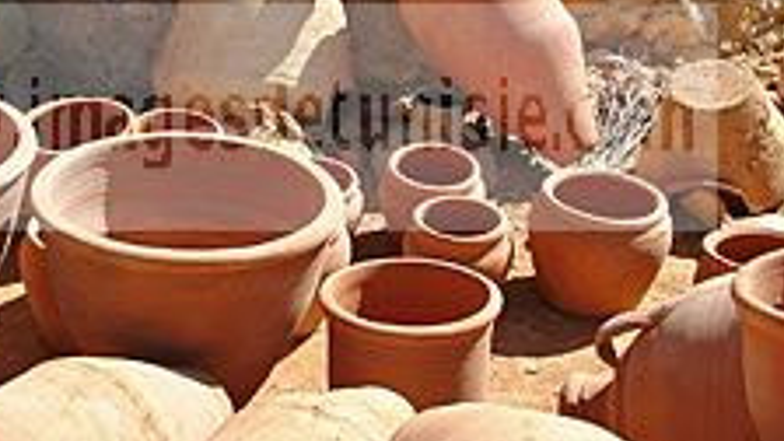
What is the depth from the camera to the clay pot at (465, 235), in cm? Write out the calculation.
Edges: (411, 216), (514, 251)
Real size across the line of sight ≈ 34.9 cm
Size in pixels = √((514 − 411)² + (251 − 216)²) = 109 px
Focal length ≈ 1420 px
Depth = focal length × real size ÷ size in pixels = 1420 × 34.9 ÷ 109 = 454.7 cm
